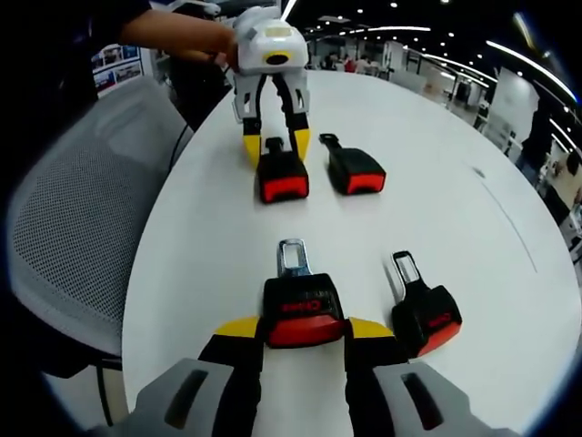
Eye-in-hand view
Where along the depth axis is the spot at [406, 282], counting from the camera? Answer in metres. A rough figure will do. Approximately 0.14 m.
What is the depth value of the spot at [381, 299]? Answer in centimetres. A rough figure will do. Approximately 14 cm.
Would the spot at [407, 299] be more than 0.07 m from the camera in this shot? Yes
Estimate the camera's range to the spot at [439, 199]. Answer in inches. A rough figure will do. 9 in.
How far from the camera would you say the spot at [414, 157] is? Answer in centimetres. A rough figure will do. Close to 28 cm.
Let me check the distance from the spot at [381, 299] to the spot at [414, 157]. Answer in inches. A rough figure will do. It's about 11 in.
